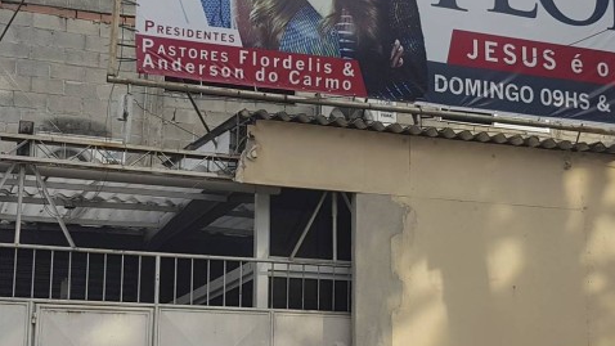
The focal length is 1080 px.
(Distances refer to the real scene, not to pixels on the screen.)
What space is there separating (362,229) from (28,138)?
294 centimetres

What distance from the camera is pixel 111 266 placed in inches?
525

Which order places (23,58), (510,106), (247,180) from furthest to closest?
1. (23,58)
2. (510,106)
3. (247,180)

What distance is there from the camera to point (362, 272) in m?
9.59

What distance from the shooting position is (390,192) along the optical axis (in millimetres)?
9891

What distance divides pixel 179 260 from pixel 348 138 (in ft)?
6.15

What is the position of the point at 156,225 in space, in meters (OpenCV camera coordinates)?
(-1.54, 0.54, 11.26)

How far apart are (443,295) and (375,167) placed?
1325 mm

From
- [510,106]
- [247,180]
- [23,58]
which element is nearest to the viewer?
[247,180]

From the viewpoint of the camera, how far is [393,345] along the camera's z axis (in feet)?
31.3

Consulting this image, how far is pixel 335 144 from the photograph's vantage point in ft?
32.1

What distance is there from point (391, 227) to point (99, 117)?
20.9ft

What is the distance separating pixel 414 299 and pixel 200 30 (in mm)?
3272

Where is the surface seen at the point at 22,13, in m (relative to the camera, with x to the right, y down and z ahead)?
(-3.82, -2.14, 14.97)

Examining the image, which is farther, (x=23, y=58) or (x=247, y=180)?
(x=23, y=58)

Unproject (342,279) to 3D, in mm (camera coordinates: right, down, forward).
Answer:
(326, 980, 9904)

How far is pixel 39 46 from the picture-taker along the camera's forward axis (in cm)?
1497

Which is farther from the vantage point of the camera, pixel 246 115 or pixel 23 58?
pixel 23 58

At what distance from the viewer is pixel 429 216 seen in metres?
9.98

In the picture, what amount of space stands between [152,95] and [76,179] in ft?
18.9

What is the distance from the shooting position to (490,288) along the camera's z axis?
32.8 ft

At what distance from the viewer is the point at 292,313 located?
9.59m
